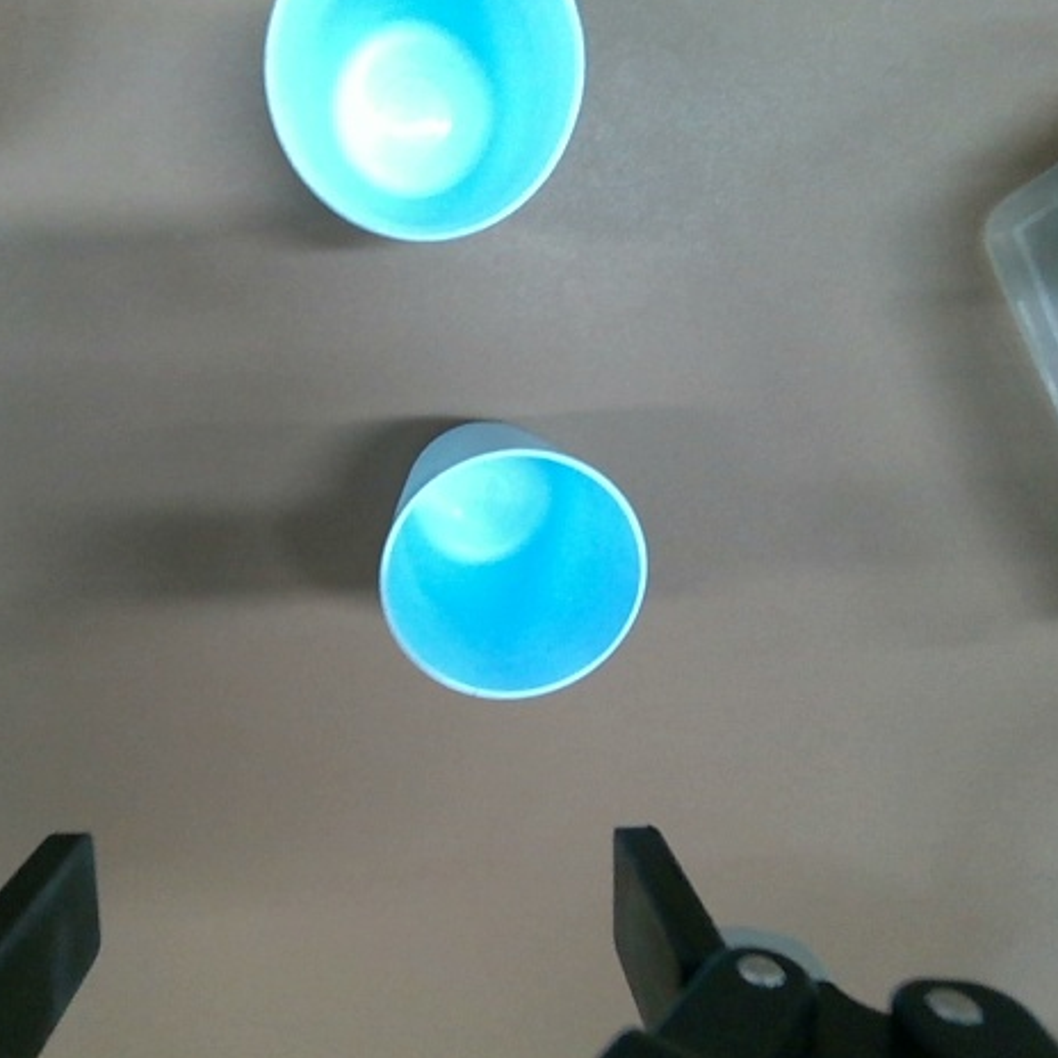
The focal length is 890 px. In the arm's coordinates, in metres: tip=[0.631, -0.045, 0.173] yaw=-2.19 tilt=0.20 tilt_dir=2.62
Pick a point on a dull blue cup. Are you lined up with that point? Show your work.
Dull blue cup: pixel (422, 87)
Going straight down, the gripper lands at: (372, 529)
Error right in the image ~ 0.021 m
Error up in the image ~ 0.152 m
Image right, in the arm's axes = (cos(yaw), sin(yaw)) = (cos(-2.19), sin(-2.19)) = (-0.580, -0.814)
Image up, in the arm's axes = (-sin(yaw), cos(yaw)) = (0.814, -0.580)
Move = error right * image right + error up * image up = 0.021 * (-0.580, -0.814) + 0.152 * (0.814, -0.580) = (0.112, -0.105) m
Target = tip + move = (0.631, -0.045) + (0.112, -0.105) = (0.743, -0.150) m
Length of the move = sqrt(0.112**2 + (-0.105)**2) = 0.154 m
Lined up (within 0.02 m)? 0.154 >= 0.02, so no
